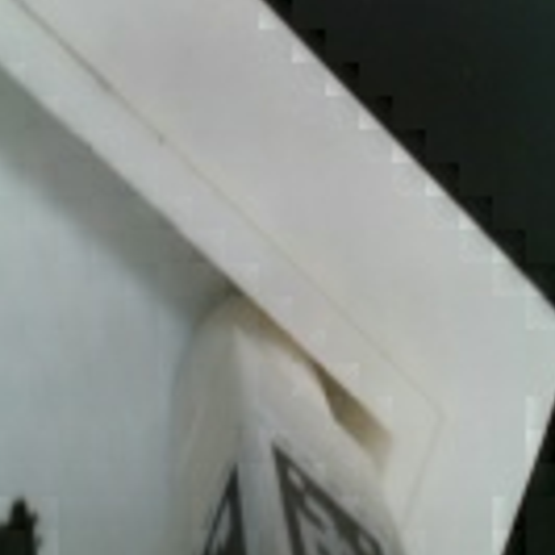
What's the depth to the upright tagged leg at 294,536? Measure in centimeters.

It's roughly 9.0 cm from the lens.

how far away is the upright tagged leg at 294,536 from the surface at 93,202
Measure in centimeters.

Just about 7.1 cm.

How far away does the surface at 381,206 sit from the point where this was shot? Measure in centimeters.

Estimated at 12.3 cm.

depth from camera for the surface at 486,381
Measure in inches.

Close to 5.2 in.

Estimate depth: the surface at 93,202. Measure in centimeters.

Maybe 13.9 cm.

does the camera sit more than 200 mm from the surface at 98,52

No

